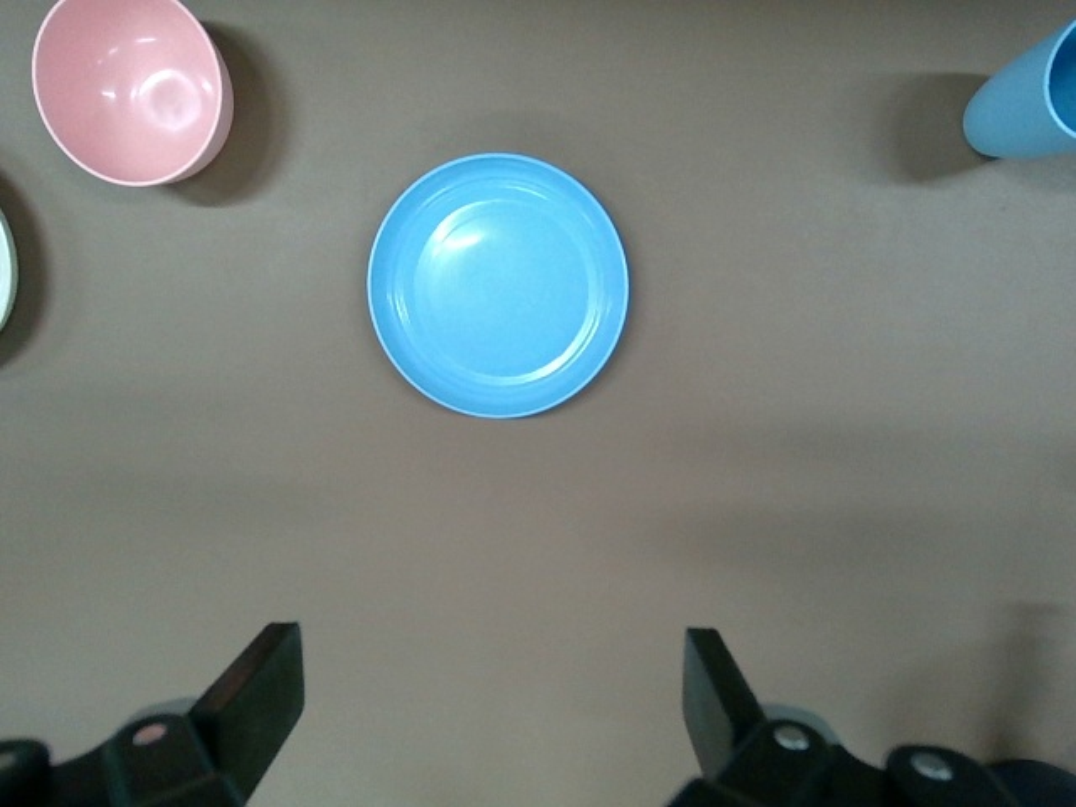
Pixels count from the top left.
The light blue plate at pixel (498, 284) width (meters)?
0.202
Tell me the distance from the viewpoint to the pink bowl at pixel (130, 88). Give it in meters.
0.491
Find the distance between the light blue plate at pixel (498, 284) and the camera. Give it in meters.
0.513
